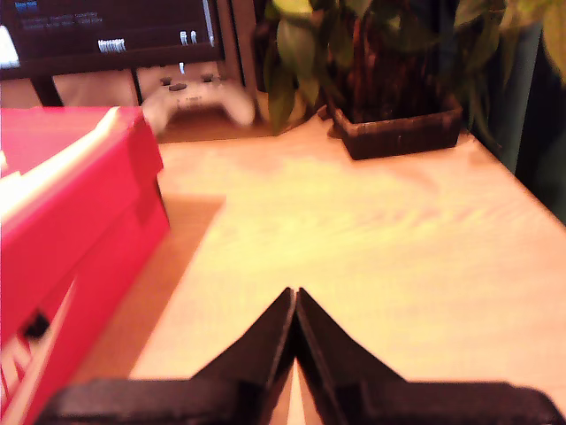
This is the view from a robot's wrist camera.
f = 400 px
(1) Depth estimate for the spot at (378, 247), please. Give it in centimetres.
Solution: roughly 32.7 centimetres
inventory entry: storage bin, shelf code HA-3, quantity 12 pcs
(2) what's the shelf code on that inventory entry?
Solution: HA-3
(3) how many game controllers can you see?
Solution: just one
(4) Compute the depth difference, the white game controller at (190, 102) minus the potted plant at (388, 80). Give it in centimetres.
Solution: roughly 7.3 centimetres
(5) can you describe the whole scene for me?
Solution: it's a light wooden desk with a bright red box on the left and a leafy plant in a dark pot at the back right. a white game controller sits at the back, in front of a dark screen. the dark gripper fingers poke in at the bottom.
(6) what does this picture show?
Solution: a gripper's view across a wooden desk with a red box, a game controller, a screen and a potted plant.
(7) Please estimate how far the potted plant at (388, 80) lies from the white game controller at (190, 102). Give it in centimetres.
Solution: roughly 25.8 centimetres
